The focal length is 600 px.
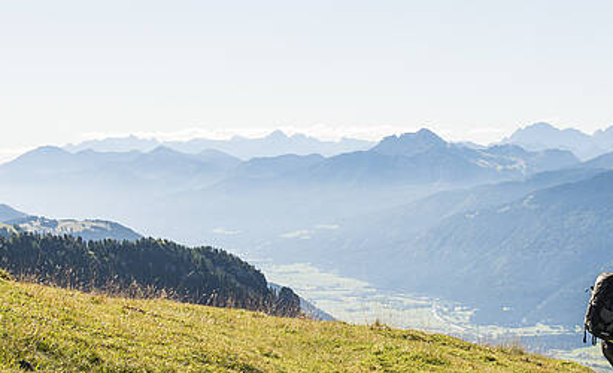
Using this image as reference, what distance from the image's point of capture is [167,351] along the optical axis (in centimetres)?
1496

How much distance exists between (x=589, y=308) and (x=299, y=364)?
8324 millimetres

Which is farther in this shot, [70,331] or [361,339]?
[361,339]

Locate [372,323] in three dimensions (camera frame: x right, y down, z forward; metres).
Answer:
(3.00, 6.12, 26.07)

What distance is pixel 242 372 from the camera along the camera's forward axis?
49.2 feet

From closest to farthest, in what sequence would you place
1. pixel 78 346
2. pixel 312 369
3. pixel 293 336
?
pixel 78 346 < pixel 312 369 < pixel 293 336

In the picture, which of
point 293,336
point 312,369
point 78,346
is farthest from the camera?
point 293,336

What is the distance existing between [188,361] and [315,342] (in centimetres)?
752

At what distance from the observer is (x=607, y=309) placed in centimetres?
1383

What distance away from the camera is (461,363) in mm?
20273

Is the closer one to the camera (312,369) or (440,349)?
(312,369)

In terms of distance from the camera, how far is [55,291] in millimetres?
20445

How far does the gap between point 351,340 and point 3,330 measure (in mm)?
11901

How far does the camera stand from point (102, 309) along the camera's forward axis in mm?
18495

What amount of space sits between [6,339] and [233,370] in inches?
190

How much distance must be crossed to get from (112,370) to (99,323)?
2.88 metres

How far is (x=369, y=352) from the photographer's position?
805 inches

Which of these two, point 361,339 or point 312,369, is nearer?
point 312,369

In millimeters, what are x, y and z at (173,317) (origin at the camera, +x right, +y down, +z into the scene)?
(-4156, 4288, 20031)

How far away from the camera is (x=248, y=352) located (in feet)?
55.7

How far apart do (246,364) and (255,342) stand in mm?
3755

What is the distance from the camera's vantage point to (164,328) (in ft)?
56.6

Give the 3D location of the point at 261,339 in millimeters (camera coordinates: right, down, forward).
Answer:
(-1378, 5135, 20076)
